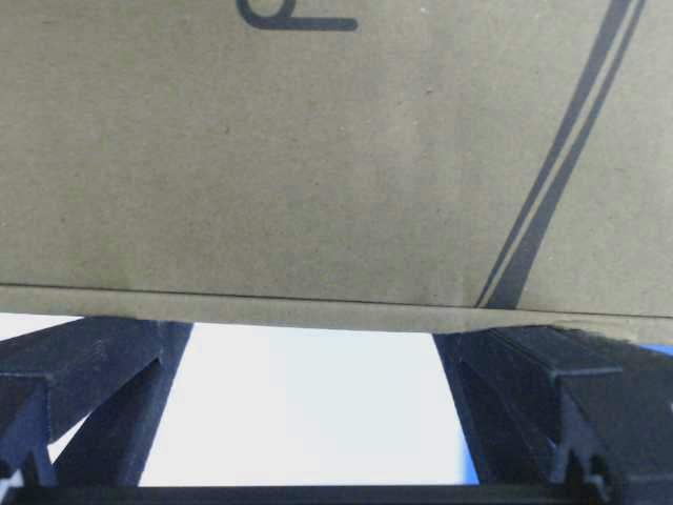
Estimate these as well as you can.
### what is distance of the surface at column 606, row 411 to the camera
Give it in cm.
8 centimetres

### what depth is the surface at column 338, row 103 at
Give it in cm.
10 centimetres

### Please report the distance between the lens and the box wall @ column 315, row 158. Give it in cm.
11 centimetres

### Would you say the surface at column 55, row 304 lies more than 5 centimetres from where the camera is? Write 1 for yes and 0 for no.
1

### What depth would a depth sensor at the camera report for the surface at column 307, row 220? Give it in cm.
11 centimetres

